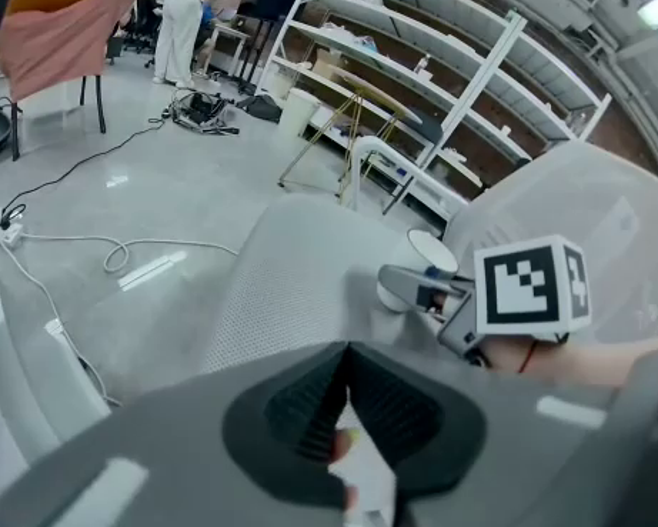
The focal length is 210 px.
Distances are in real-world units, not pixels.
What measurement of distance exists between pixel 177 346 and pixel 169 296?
0.460 feet

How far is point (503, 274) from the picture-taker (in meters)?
0.127

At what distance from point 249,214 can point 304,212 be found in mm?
598

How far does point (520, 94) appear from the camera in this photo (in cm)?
99.8

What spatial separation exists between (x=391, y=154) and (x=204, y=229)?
665mm

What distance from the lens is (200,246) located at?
660 mm

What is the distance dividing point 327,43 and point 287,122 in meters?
1.073

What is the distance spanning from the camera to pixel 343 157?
1970 mm

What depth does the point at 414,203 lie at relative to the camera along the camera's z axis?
77.95 inches

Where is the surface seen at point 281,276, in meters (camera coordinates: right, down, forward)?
(-0.056, 0.016, 0.253)

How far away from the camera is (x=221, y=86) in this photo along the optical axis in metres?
1.980

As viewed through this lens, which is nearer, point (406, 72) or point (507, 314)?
point (507, 314)

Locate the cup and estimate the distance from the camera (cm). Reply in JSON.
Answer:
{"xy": [433, 249], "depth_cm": 24.8}

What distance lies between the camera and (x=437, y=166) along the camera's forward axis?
1.943 m

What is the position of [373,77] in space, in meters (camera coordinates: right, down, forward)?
(0.456, -1.991, 1.777)

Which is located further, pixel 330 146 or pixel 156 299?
pixel 330 146

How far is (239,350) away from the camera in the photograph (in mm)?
182

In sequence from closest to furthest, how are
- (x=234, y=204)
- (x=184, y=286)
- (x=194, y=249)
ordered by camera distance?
(x=184, y=286) < (x=194, y=249) < (x=234, y=204)
